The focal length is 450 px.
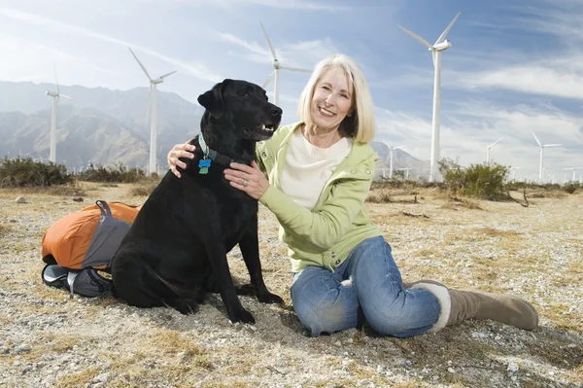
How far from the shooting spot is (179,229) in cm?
283

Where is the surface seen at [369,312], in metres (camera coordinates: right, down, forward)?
(0.45, 0.69, 2.61)

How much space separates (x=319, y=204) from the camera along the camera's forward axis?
2912 mm

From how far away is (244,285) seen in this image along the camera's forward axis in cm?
327

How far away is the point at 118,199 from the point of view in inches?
425

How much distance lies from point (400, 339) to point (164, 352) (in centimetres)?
131

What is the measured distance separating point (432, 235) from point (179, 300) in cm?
415

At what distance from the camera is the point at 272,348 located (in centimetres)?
238

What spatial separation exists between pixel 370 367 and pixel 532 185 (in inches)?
1103

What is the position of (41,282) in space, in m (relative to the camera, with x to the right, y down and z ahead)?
(-1.96, 0.69, 3.54)

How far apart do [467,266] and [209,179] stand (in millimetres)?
2849

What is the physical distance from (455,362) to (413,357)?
21 cm

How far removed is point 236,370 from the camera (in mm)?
2104

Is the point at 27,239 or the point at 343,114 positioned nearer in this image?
the point at 343,114

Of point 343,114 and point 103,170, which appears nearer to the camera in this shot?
point 343,114

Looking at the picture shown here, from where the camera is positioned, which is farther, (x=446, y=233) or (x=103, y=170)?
(x=103, y=170)

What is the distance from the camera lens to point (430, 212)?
9.23 m

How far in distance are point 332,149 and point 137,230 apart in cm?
139

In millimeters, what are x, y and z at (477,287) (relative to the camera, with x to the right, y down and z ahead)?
(1513, 758, 3670)

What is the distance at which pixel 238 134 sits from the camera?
2.75 meters

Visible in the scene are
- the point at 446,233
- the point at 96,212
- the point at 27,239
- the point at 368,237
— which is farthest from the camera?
the point at 446,233

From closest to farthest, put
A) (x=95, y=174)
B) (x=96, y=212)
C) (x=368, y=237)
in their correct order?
(x=368, y=237) < (x=96, y=212) < (x=95, y=174)

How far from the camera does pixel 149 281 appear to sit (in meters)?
2.88
